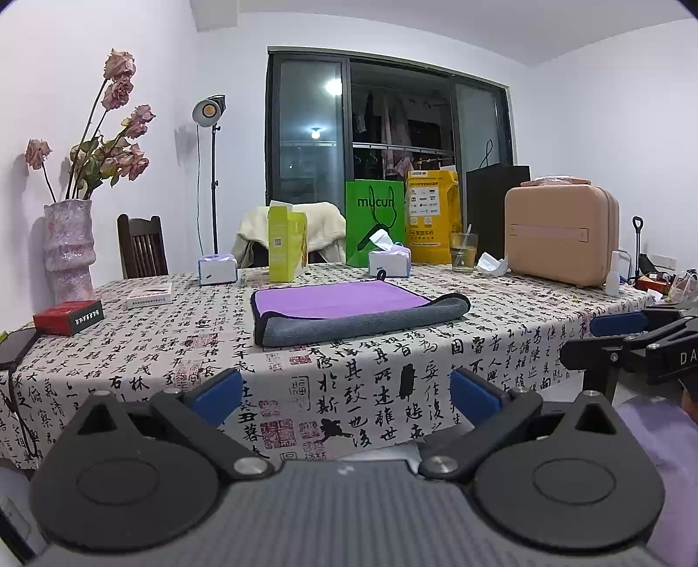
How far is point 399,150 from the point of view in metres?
3.16

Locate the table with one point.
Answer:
[131, 349]

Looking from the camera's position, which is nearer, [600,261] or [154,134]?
[600,261]

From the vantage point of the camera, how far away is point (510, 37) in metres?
2.31

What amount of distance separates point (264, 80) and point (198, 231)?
127.6cm

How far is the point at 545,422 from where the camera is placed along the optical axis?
7.7cm

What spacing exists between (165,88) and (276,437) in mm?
1896

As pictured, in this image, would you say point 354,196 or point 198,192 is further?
point 198,192

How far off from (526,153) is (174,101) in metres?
3.17

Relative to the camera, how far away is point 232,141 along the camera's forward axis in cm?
208.2

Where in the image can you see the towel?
(358, 312)

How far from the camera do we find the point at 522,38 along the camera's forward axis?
2.27 m

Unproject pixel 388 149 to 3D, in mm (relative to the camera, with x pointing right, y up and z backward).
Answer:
(420, 1457, -3130)

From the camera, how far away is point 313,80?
7.367 ft

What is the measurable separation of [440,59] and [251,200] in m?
2.16

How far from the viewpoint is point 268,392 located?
1.026ft

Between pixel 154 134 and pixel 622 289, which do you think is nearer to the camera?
pixel 622 289

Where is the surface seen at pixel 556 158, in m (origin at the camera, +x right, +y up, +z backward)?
(2.136, 1.351, -2.622)

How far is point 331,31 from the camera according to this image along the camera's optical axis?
6.844 feet
